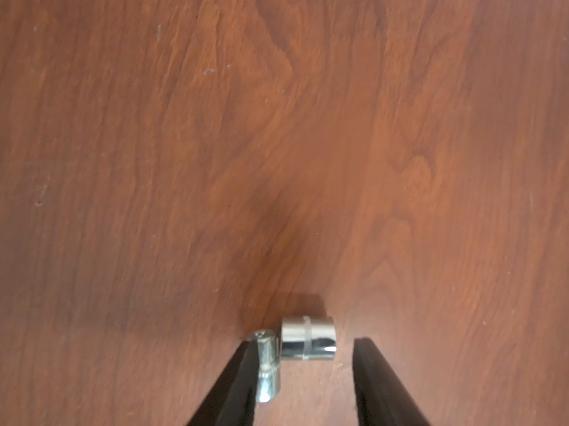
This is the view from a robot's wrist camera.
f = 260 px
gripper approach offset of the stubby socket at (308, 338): 0.013 metres
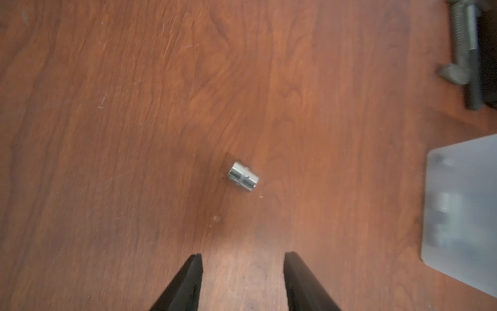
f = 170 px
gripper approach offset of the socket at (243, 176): 0.061 metres
